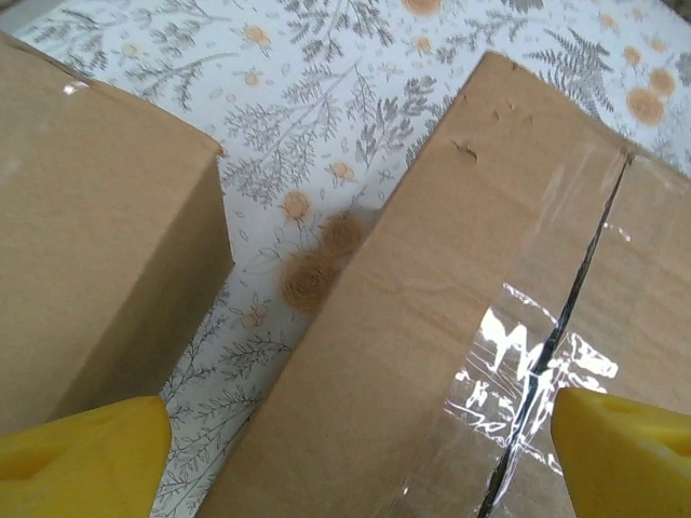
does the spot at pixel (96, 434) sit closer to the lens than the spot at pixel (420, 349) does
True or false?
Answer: True
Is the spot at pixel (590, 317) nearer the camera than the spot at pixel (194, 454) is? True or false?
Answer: True
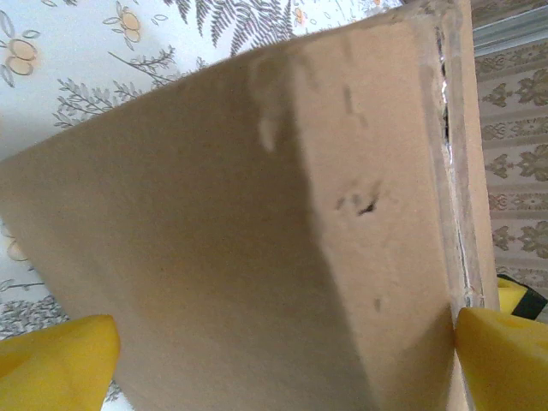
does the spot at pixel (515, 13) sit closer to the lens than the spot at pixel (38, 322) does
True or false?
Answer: False
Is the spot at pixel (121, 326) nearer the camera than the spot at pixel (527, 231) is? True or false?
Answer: True
